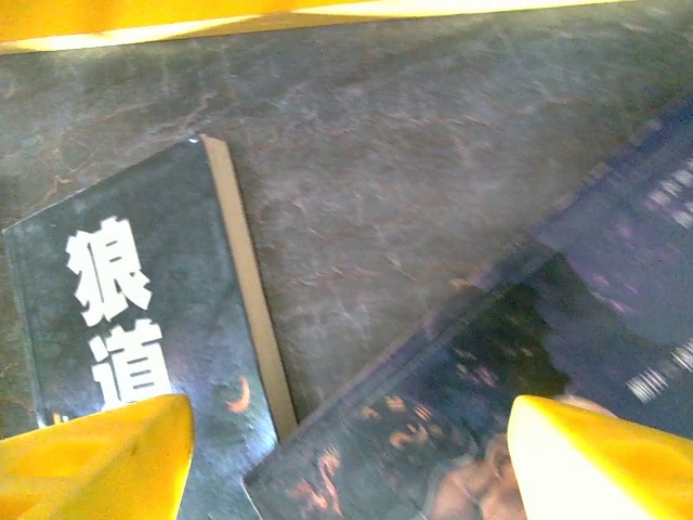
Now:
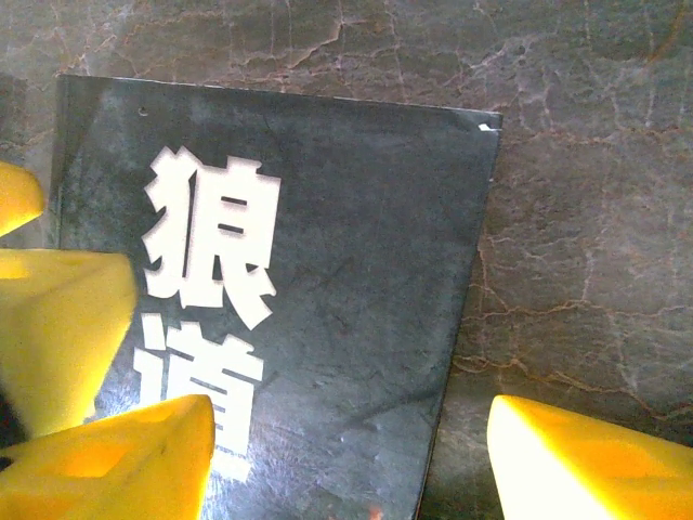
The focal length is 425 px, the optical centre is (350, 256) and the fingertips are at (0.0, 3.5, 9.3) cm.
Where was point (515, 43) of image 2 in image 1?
[295, 89]
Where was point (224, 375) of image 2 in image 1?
[143, 347]
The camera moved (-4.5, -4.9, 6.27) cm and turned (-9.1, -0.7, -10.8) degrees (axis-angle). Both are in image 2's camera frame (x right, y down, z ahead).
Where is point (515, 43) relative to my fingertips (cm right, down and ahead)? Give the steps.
Same point in image 1: (295, 89)
Lens distortion: small
Without the rotation = (295, 89) rotated by (9.1, 0.7, 10.8) degrees = (338, -2)
Shift in x = 338 - 515 = -177 px
Pixels from centre = 338 - 350 = -12 px
Depth = (focal length · move right - pixels from centre · move ahead) / shift = (425 · (-4.5) - (-12) · 6.27) / (-177) = (-1912.5 - (-75.24)) / (-177) = -1837.26 / (-177) = 10.4 cm
Right of the camera = (x - centre x) · depth / focal length = (515 - 350) · 10.4 / 425 = 4.0 cm
Down from the camera = (y - centre y) · depth / focal length = (43 - 256) · 10.4 / 425 = -5.2 cm
From the fingertips = (right, down, depth) - fingertips = (4.0, -5.2, 10.4) - (0.0, 3.5, 9.3) = (4.0, -8.7, 1.1) cm
Between the fingers? no
